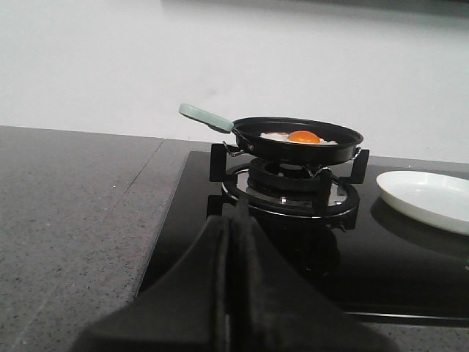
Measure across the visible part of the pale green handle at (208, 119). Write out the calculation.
Real size ≈ 6.4 cm
Endpoints: (179, 108), (232, 129)
Size in pixels = √((232 - 179)² + (129 - 108)²) = 57 px
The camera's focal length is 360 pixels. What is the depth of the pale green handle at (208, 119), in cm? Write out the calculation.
Depth = focal length × real size / size in pixels = 360 × 6.4 / 57 = 40.4 cm
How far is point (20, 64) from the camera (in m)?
0.69
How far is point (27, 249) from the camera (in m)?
0.31
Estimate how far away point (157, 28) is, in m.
0.67
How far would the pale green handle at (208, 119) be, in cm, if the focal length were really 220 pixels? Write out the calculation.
Depth = focal length × real size / size in pixels = 220 × 6.4 / 57 = 24.7 cm
